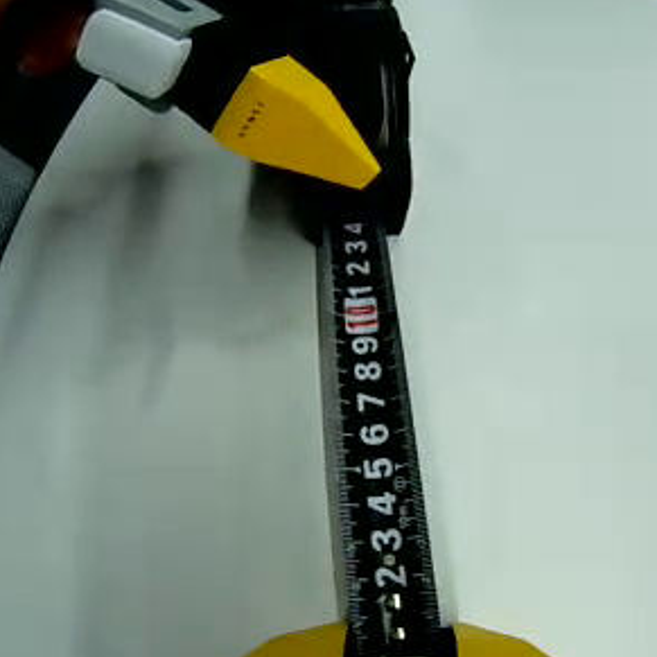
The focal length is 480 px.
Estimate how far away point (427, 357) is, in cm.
15.9
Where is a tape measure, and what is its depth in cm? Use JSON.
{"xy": [391, 608], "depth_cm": 10.8}
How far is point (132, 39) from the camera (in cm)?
9.0
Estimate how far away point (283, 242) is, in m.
0.179
